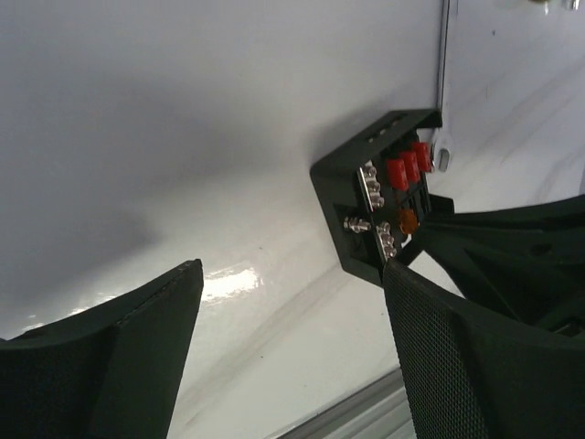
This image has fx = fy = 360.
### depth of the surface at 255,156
approximately 18.4 centimetres

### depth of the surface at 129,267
approximately 15.7 centimetres

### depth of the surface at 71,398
approximately 6.4 centimetres

